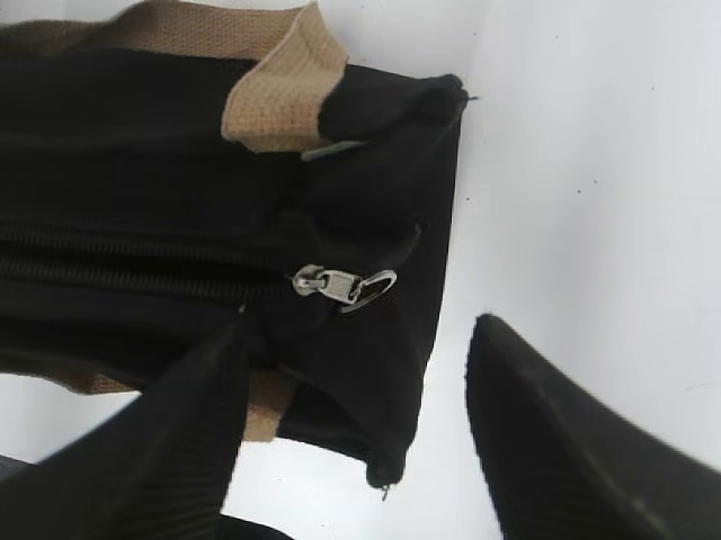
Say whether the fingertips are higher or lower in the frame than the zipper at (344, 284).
Lower.

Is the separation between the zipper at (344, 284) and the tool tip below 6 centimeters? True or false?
True.

